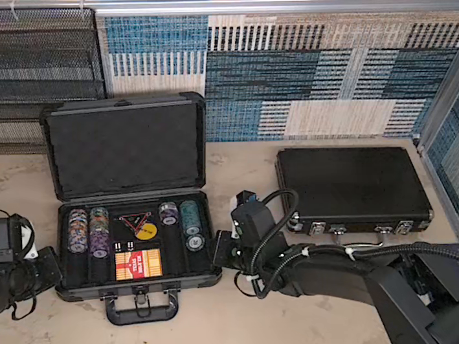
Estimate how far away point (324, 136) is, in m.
1.274
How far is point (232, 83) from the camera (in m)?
1.142
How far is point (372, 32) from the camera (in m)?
1.040
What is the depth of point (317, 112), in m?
1.208
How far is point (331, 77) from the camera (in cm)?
113.5
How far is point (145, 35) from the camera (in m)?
1.036
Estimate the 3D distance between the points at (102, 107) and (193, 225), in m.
0.306
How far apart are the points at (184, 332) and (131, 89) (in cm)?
56.0
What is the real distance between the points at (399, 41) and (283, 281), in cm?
64.7
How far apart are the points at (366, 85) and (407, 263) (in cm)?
69.1
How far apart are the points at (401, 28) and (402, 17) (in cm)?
3.1
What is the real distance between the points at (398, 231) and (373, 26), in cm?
43.3
